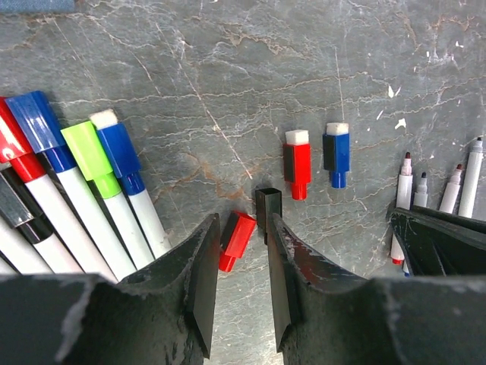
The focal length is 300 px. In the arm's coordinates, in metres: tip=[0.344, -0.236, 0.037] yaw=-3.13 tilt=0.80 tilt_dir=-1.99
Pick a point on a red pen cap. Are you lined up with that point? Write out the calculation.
Red pen cap: at (240, 226)
Spot straight below the gripper: (226, 208)
Gap right in the image ≈ 0.004 m
Gap up in the image ≈ -0.007 m
Image right, in the arm's axes = (cos(yaw), sin(yaw)) = (cos(-3.13), sin(-3.13)) = (-1.000, -0.012)
Image up, in the arm's axes = (-sin(yaw), cos(yaw)) = (0.012, -1.000)
Move = gap right × image right + gap up × image up = 0.004 × (-1.000, -0.012) + (-0.007) × (0.012, -1.000) = (-0.004, 0.007) m
Goal = tip + move = (0.344, -0.236) + (-0.004, 0.007) = (0.340, -0.229) m
Distance to move = √((-0.004)² + 0.007²) = 0.008 m
Lined up (within 0.02 m)? 0.008 < 0.02, so yes
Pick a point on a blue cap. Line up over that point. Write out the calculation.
Blue cap: at (31, 109)
Spot straight below the gripper: (226, 208)
Gap right in the image ≈ -0.085 m
Gap up in the image ≈ 0.053 m
Image right, in the arm's axes = (cos(yaw), sin(yaw)) = (cos(-3.13), sin(-3.13)) = (-1.000, -0.012)
Image up, in the arm's axes = (-sin(yaw), cos(yaw)) = (0.012, -1.000)
Move = gap right × image right + gap up × image up = -0.085 × (-1.000, -0.012) + 0.053 × (0.012, -1.000) = (0.086, -0.052) m
Goal = tip + move = (0.344, -0.236) + (0.086, -0.052) = (0.430, -0.288) m
Distance to move = √(0.086² + (-0.052)²) = 0.100 m
Lined up already (within 0.02 m)? 0.100 ≥ 0.02, so no
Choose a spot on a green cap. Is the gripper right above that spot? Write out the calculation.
Green cap: at (81, 138)
Spot straight below the gripper: (226, 208)
Gap right in the image ≈ -0.069 m
Gap up in the image ≈ 0.042 m
Image right, in the arm's axes = (cos(yaw), sin(yaw)) = (cos(-3.13), sin(-3.13)) = (-1.000, -0.012)
Image up, in the arm's axes = (-sin(yaw), cos(yaw)) = (0.012, -1.000)
Move = gap right × image right + gap up × image up = -0.069 × (-1.000, -0.012) + 0.042 × (0.012, -1.000) = (0.070, -0.041) m
Goal = tip + move = (0.344, -0.236) + (0.070, -0.041) = (0.414, -0.277) m
Distance to move = √(0.070² + (-0.041)²) = 0.081 m
Lined up (within 0.02 m)? 0.081 ≥ 0.02, so no
